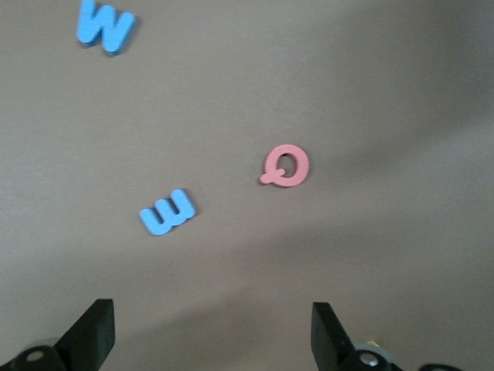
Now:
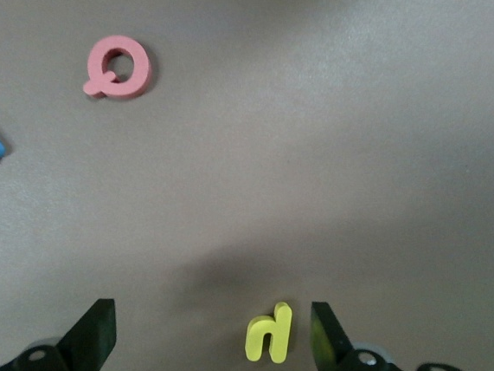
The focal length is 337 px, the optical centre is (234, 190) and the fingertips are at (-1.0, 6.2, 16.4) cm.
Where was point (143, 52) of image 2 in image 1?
[306, 158]
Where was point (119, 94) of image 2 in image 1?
[285, 185]
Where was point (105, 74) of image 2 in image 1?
[277, 170]
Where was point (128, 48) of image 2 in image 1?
[296, 154]
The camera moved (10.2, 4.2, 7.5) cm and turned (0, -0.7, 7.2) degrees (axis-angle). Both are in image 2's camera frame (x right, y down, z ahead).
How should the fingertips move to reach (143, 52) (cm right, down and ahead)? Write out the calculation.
In image 1: (306, 158)
Lens distortion: small
Corrected for the turn = (306, 158) rotated by (0, 0.7, -7.2) degrees = (306, 149)
Shift in x = 306 - 143 = 163 px
Pixels from centre = 306 - 234 = 72 px
Depth = (focal length * move right - pixels from centre * move ahead) / shift = (337 * 10.2 - 72 * 7.5) / 163 = (3437.4 - 540) / 163 = 2897.4 / 163 = 17.8 cm
Right of the camera = (x - centre x) * depth / focal length = (143 - 234) * 17.8 / 337 = -4.8 cm
Down from the camera = (y - centre y) * depth / focal length = (52 - 190) * 17.8 / 337 = -7.3 cm
Offset = (right, down, depth) - fingertips = (-4.8, -7.3, 17.8) - (-1.0, 6.2, 16.4) = (-3.8, -13.5, 1.4) cm
Would closing now pinch that exact spot? no
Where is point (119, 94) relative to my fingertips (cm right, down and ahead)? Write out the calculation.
In image 1: (285, 185)
Lens distortion: small
Corrected for the turn = (285, 185) rotated by (0, 0.7, -7.2) degrees = (288, 178)
Shift in x = 288 - 119 = 169 px
Pixels from centre = 288 - 234 = 54 px
Depth = (focal length * move right - pixels from centre * move ahead) / shift = (337 * 10.2 - 54 * 7.5) / 169 = (3437.4 - 405) / 169 = 3032.4 / 169 = 17.9 cm
Right of the camera = (x - centre x) * depth / focal length = (119 - 234) * 17.9 / 337 = -6.1 cm
Down from the camera = (y - centre y) * depth / focal length = (94 - 190) * 17.9 / 337 = -5.1 cm
Offset = (right, down, depth) - fingertips = (-6.1, -5.1, 17.9) - (-1.0, 6.2, 16.4) = (-5.1, -11.3, 1.5) cm
Would closing now pinch that exact spot? no
